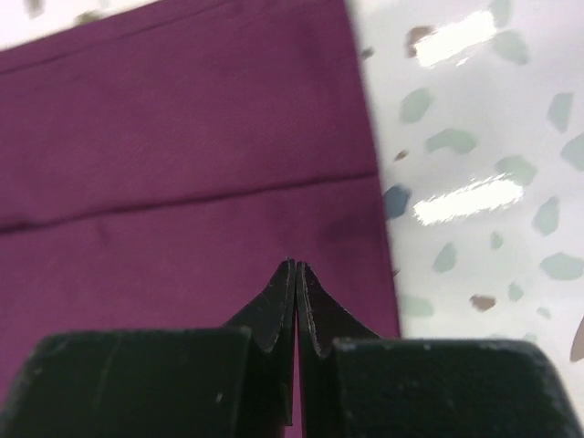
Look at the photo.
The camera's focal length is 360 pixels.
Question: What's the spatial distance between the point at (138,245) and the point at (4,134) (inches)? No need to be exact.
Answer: 3

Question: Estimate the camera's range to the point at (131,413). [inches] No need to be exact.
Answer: 1

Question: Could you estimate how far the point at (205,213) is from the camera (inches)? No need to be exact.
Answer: 7

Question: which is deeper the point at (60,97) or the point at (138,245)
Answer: point at (138,245)

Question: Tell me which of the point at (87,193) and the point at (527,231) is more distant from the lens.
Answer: point at (87,193)

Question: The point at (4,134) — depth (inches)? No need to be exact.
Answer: 7

